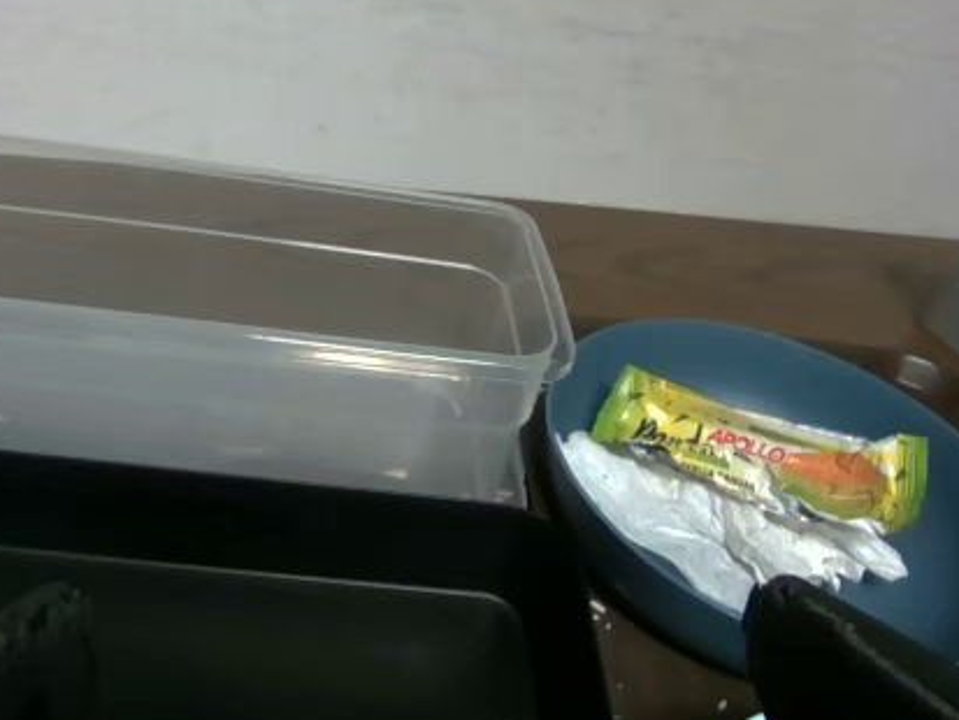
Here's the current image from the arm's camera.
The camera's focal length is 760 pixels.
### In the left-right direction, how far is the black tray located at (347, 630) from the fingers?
Left: 24 mm

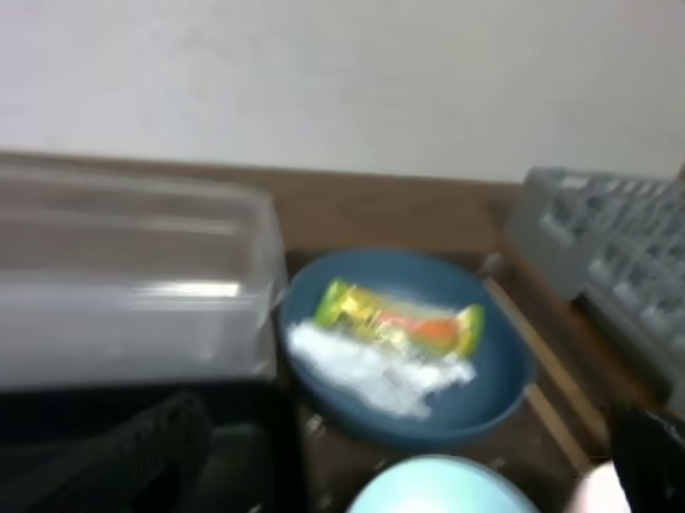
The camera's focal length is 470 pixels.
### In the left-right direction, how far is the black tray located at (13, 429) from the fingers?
Left: 217 mm

